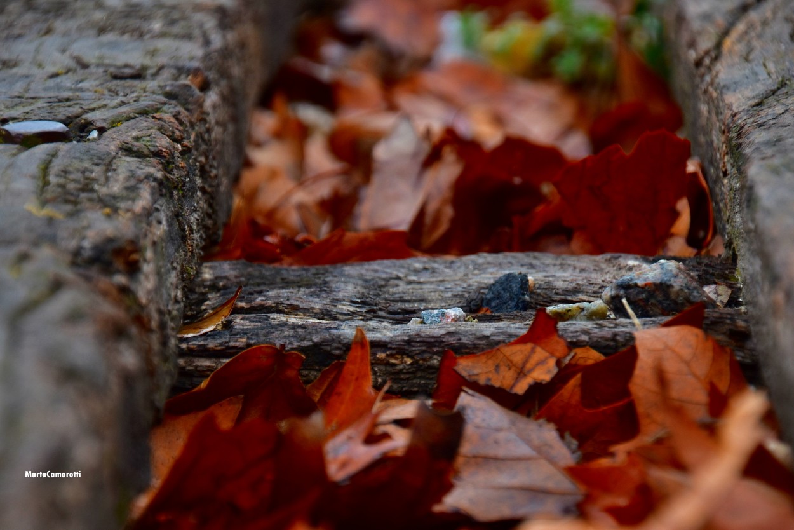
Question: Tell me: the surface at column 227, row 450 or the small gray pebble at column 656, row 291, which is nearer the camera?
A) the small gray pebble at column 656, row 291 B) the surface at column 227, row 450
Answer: B) the surface at column 227, row 450

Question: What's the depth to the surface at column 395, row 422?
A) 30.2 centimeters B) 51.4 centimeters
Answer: B) 51.4 centimeters

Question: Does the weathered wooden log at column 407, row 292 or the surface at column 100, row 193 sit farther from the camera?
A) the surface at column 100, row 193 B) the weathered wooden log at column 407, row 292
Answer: B) the weathered wooden log at column 407, row 292

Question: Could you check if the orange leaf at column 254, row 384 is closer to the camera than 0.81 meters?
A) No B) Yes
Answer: B) Yes

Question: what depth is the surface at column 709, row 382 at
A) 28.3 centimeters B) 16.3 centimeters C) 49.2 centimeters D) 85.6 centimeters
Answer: C) 49.2 centimeters

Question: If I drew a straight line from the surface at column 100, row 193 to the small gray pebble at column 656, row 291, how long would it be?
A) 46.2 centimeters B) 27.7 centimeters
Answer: B) 27.7 centimeters

